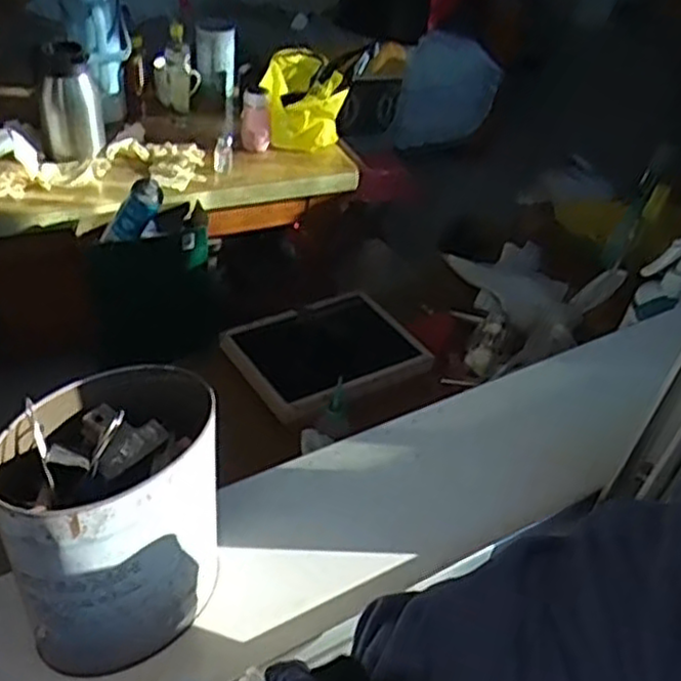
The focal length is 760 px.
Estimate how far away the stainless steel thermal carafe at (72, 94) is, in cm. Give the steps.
Edges: (61, 41), (79, 163)
Actual span ≈ 27.2 cm
Span in pixels = √((79 − 61)² + (163 − 41)²) = 123 px
Depth = focal length × actual span ÷ span in pixels = 760 × 27.2 ÷ 123 = 168.1 cm
